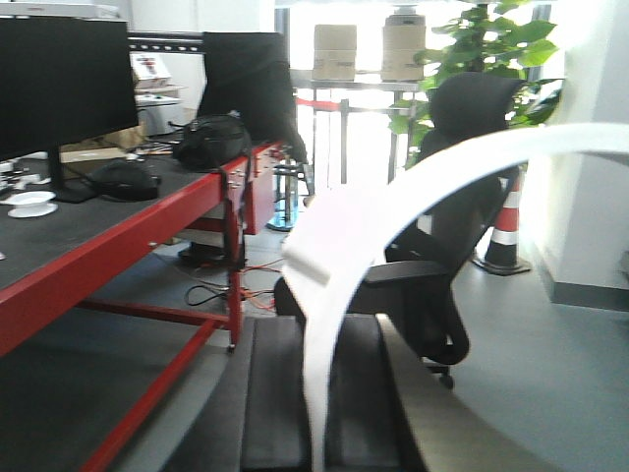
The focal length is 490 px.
Prompt: How far is the point at (92,126) from where the picture was taken, in m?
Response: The estimated depth of the point at (92,126) from the camera is 1.34 m.

Prompt: From the camera, how far is the point at (52,401), in m?
Response: The point at (52,401) is at a depth of 1.63 m.

Prompt: Is the point at (355,204) or is the point at (142,254) the farther one from the camera?
Response: Of the two, the point at (355,204) and the point at (142,254), the farther is the point at (142,254).

